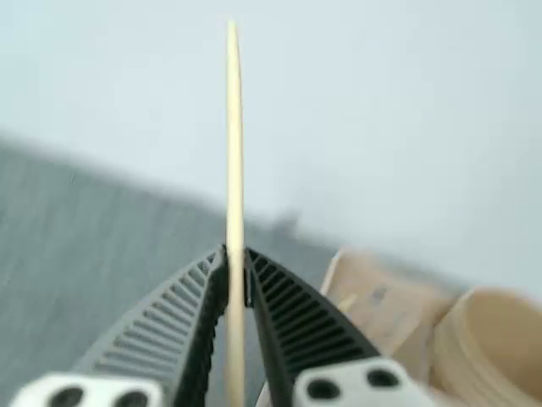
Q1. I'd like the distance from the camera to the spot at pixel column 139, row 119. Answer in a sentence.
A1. The distance between the lens and the spot at pixel column 139, row 119 is 47.0 cm.

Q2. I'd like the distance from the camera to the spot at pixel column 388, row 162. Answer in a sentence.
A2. The distance between the lens and the spot at pixel column 388, row 162 is 46.3 cm.

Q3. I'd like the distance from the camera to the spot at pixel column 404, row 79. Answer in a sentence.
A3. The distance between the lens and the spot at pixel column 404, row 79 is 40.1 cm.

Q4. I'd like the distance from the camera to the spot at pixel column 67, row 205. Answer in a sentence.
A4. The distance between the lens and the spot at pixel column 67, row 205 is 43.6 cm.

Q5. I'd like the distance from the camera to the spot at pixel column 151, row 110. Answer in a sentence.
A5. The distance between the lens and the spot at pixel column 151, row 110 is 46.2 cm.

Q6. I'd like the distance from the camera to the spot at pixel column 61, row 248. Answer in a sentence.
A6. The distance between the lens and the spot at pixel column 61, row 248 is 38.7 cm.

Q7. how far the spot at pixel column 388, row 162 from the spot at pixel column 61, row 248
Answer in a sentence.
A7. The direct distance between the spot at pixel column 388, row 162 and the spot at pixel column 61, row 248 works out to 37.3 cm.

